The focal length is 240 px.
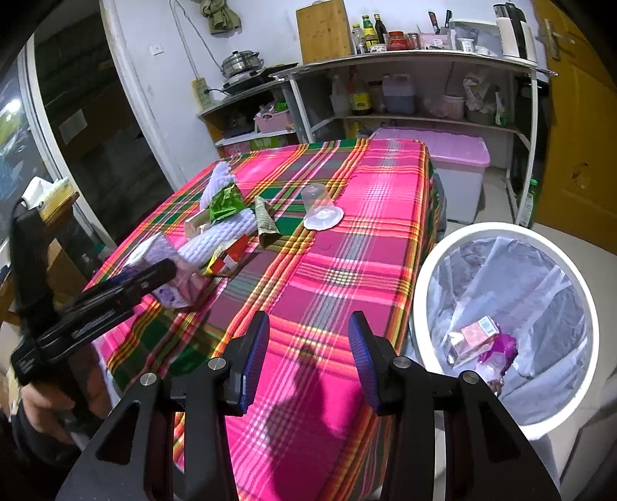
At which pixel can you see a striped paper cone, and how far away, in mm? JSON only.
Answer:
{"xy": [266, 220], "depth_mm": 266}

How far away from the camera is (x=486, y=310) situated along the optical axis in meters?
0.27

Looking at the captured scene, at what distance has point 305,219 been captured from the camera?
285mm

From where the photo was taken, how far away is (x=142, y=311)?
0.25 metres

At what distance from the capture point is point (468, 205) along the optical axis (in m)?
0.79

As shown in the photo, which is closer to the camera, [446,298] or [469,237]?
[469,237]

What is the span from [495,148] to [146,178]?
3.70m

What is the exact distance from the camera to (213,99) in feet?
4.00

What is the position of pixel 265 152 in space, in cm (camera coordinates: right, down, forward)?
(-10.4, -26.8, 54.6)

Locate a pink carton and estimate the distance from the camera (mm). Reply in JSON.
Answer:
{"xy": [478, 335], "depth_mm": 240}

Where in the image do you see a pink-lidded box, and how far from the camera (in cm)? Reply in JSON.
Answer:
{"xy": [455, 150], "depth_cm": 71.6}

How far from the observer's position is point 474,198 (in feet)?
2.47

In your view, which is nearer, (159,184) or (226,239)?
(226,239)

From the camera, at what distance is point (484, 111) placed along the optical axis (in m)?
0.68

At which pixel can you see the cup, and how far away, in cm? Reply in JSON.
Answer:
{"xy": [320, 208], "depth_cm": 27.1}

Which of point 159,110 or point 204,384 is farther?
point 159,110

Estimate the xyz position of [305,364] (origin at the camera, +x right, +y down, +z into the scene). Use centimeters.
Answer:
(-0.1, 7.6, 15.9)

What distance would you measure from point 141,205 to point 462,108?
333.0 cm

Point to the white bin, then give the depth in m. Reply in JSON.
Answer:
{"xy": [498, 231], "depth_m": 0.221}

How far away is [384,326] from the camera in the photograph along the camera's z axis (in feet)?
0.54

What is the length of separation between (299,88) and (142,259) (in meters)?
1.07

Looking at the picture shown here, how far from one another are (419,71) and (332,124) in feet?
1.95
